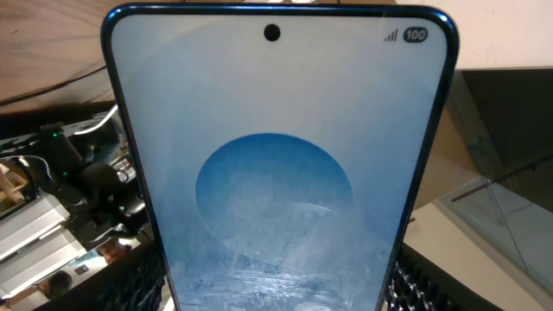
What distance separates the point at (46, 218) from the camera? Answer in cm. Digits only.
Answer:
42.2
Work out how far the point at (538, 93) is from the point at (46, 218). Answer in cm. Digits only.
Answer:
102.9
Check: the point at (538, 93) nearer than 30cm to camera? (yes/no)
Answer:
No
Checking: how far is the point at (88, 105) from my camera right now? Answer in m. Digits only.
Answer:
0.505
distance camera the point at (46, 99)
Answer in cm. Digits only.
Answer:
39.1
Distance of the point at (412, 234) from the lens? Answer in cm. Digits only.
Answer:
296.5
